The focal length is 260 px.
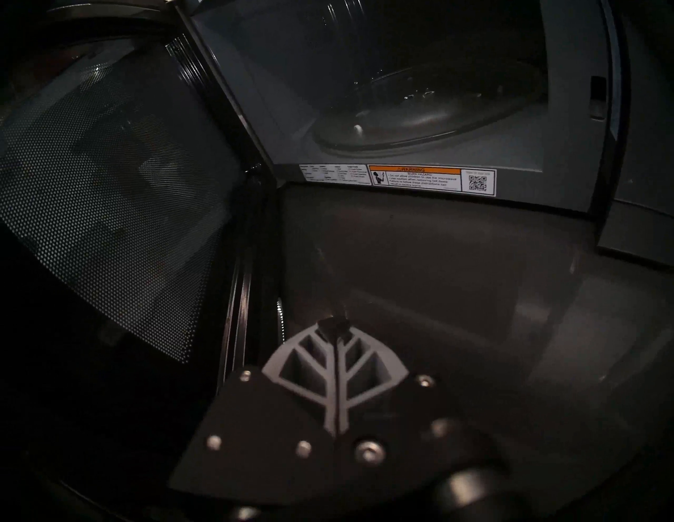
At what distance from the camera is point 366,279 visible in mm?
231

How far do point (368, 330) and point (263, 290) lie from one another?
0.128 metres

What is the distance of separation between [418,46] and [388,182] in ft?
1.179

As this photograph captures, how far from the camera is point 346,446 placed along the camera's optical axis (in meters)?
0.049

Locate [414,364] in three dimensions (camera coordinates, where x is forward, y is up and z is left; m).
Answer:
(0.166, -0.073, -0.054)

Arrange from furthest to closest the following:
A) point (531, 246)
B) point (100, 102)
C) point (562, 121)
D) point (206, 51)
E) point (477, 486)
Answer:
1. point (206, 51)
2. point (100, 102)
3. point (531, 246)
4. point (562, 121)
5. point (477, 486)

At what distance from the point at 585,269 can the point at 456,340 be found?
112mm

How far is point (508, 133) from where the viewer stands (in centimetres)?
21.4

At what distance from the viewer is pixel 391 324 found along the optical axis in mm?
193

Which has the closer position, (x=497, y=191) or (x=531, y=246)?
(x=531, y=246)

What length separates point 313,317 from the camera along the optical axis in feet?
0.736

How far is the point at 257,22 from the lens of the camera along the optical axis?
312mm

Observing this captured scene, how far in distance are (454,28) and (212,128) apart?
43.7cm

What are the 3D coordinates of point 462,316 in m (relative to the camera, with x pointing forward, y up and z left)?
(0.175, -0.044, -0.092)

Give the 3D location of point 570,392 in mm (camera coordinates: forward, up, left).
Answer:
(116, -79, -136)

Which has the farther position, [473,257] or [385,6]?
[385,6]

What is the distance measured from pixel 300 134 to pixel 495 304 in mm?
385

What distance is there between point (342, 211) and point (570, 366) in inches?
10.28

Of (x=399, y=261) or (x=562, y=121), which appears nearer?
(x=562, y=121)

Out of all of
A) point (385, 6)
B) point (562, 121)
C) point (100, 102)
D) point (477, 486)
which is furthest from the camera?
point (385, 6)

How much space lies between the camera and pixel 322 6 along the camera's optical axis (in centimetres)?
38.5

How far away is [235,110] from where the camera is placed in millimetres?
338

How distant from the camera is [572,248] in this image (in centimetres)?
17.1
